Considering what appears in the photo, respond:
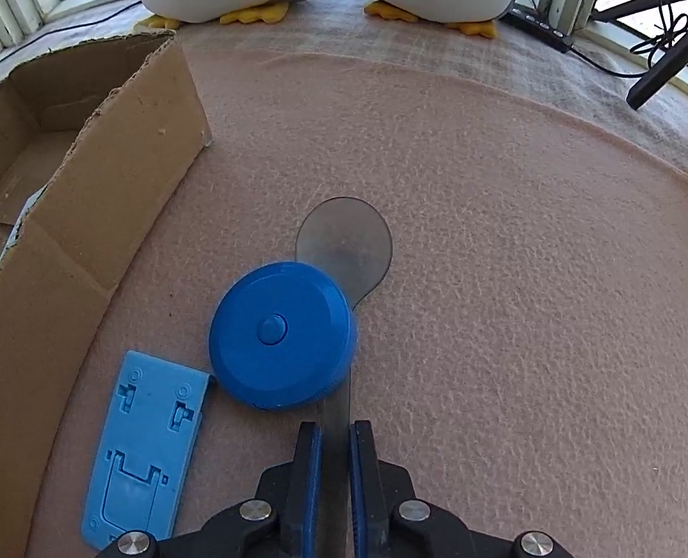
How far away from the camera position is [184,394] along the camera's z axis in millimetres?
120

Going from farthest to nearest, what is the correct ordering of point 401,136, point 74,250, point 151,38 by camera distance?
point 401,136
point 151,38
point 74,250

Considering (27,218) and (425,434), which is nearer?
(27,218)

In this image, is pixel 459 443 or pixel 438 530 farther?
pixel 459 443

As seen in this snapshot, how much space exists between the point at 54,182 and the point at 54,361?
64mm

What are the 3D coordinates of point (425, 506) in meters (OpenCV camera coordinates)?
(0.018, 0.049, 0.074)

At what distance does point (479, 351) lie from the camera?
0.442 ft

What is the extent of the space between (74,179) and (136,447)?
9.3 cm

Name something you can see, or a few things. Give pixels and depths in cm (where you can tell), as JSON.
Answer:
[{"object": "blue round case", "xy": [282, 335], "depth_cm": 11.9}, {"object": "black tripod", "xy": [684, 47]}, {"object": "blue flat stand", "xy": [143, 450], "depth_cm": 11.2}]

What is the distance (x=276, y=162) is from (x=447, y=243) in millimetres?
87

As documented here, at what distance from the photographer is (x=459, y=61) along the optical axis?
232 millimetres

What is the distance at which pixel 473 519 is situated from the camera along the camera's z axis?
0.11 metres

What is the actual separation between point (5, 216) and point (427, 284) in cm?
23.7

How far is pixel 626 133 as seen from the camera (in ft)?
0.68

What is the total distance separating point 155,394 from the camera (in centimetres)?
12.1

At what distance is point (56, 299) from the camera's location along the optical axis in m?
0.11

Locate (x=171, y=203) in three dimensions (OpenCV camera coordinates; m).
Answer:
(-0.080, -0.037, 0.170)

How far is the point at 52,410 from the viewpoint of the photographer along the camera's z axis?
0.368 feet
